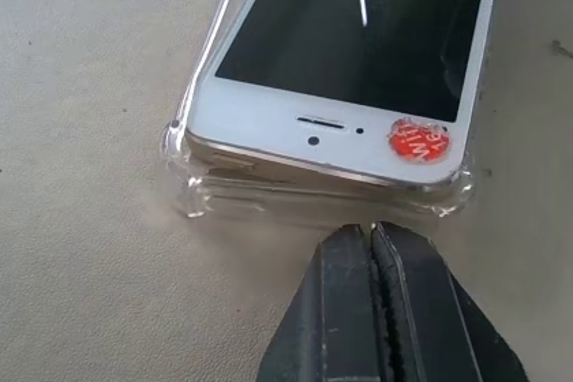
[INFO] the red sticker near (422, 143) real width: 0.4 inches
